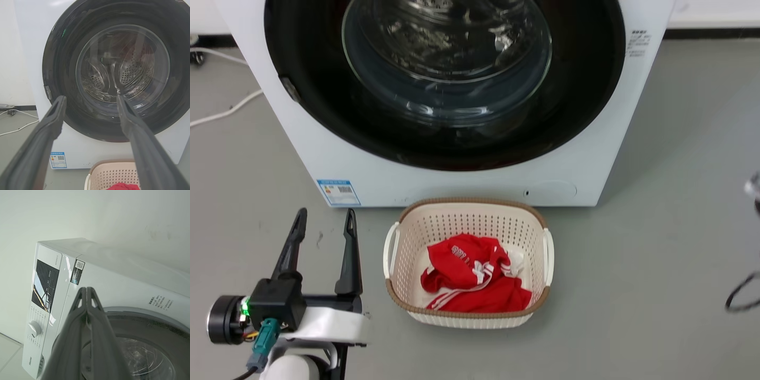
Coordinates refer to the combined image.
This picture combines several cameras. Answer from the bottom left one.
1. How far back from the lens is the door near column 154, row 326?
0.313 meters from the camera.
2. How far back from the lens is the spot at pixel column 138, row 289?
0.330 meters from the camera.
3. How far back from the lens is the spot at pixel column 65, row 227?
0.933 meters from the camera.
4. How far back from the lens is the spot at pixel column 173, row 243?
0.806 meters from the camera.
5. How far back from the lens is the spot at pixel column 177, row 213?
0.753 meters from the camera.
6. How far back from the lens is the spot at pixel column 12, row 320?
1.431 meters from the camera.
